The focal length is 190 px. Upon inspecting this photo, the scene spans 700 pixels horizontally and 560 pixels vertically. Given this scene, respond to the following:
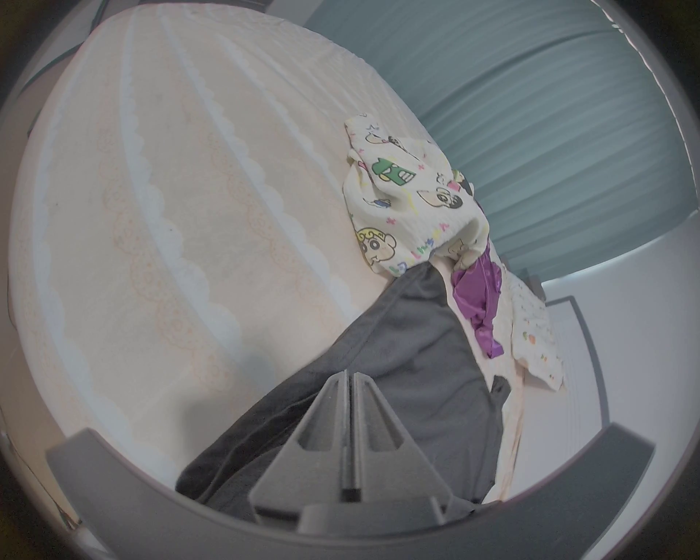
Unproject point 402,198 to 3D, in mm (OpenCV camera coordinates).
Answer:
(48, -74, 160)

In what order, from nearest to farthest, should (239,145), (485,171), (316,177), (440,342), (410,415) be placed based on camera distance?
1. (239,145)
2. (410,415)
3. (316,177)
4. (440,342)
5. (485,171)

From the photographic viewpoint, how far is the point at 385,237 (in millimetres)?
168

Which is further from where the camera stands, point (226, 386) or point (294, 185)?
point (294, 185)

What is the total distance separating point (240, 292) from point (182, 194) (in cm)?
7.4

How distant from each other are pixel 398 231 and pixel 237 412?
17.1 centimetres

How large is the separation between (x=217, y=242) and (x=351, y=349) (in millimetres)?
111

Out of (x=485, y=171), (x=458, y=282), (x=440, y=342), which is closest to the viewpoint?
(x=440, y=342)

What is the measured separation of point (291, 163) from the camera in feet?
0.505

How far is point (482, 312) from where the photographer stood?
294mm

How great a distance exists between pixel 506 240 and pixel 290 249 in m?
1.786

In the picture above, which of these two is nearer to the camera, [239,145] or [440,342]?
[239,145]

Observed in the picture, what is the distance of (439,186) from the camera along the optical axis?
179 millimetres

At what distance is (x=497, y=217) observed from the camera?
4.021 feet

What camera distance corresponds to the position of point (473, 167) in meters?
1.135

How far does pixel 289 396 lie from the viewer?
9.3 cm

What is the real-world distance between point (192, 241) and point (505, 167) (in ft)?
5.645

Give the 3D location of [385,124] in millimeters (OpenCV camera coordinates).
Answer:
(89, -380, 375)

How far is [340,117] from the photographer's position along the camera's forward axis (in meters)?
0.244

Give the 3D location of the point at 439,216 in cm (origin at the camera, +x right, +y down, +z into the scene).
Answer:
(7.9, -5.6, 15.3)

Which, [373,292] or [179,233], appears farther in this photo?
[373,292]

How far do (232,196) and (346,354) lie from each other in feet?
0.439

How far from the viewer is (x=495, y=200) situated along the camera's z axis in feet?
3.824
